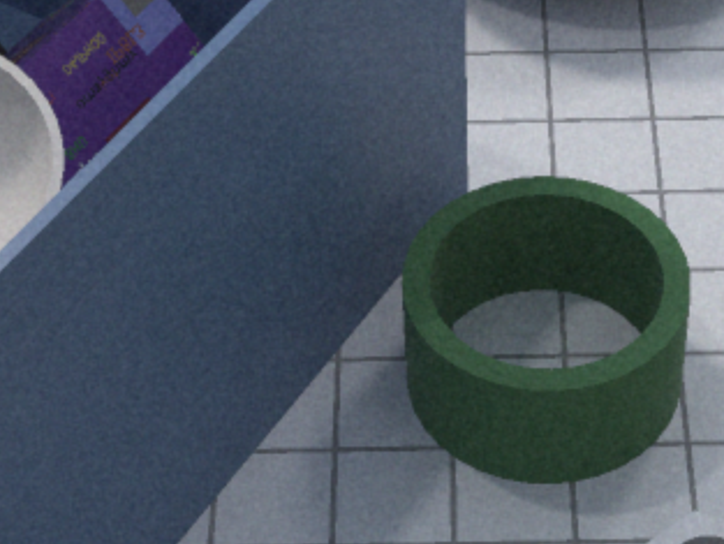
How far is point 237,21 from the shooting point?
60.2 centimetres

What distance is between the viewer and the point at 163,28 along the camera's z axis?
714 mm

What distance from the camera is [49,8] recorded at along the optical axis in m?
0.854

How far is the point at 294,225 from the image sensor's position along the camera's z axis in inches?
26.64

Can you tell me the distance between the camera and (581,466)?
27.36 inches

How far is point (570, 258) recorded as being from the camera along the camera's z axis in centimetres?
74.3
